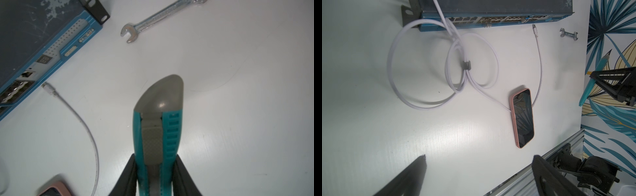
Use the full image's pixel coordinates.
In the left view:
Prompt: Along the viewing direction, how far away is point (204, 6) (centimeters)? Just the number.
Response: 17.4

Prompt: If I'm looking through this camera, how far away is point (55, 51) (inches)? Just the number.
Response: 6.7

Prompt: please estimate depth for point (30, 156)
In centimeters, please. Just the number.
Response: 21.1

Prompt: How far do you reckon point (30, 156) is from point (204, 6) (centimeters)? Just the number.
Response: 40.0

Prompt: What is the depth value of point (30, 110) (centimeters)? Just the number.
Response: 20.8

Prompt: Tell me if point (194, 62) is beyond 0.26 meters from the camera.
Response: no

